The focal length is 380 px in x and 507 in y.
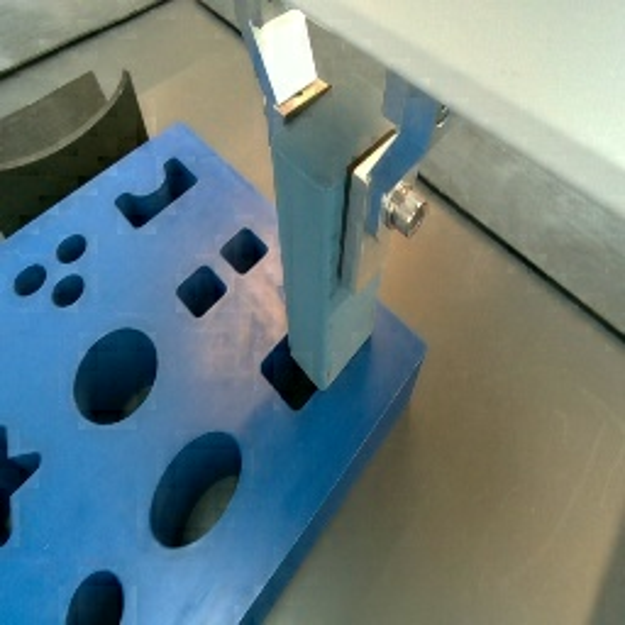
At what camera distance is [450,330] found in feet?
0.867

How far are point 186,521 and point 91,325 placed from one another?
0.315 ft

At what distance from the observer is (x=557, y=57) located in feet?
0.204

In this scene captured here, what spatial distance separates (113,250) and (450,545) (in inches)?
9.23

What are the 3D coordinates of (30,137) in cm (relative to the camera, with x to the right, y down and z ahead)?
(-24.1, -11.7, 33.2)

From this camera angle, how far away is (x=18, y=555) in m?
0.159

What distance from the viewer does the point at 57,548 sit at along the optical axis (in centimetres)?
16.0

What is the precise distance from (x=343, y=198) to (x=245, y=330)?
0.102m

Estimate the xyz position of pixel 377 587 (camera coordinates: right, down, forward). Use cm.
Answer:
(3.7, 10.6, 19.6)

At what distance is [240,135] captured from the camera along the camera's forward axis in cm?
36.5

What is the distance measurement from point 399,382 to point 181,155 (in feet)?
0.640

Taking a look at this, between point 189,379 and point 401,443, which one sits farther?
point 401,443

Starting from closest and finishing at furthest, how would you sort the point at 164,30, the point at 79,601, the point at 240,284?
the point at 79,601
the point at 240,284
the point at 164,30

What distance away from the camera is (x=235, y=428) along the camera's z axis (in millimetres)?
183

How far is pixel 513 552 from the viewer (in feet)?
0.665

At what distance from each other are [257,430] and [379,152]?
4.39 inches

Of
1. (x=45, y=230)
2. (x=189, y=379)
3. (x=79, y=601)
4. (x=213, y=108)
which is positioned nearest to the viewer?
(x=79, y=601)

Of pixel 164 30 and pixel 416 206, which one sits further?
pixel 164 30

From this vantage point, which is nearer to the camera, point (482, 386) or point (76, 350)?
point (76, 350)

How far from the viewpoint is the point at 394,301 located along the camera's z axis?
27.6 cm

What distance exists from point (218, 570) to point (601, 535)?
203mm

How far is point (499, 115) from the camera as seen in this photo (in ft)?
0.216

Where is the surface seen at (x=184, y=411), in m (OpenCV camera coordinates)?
(-0.059, 0.036, 0.188)
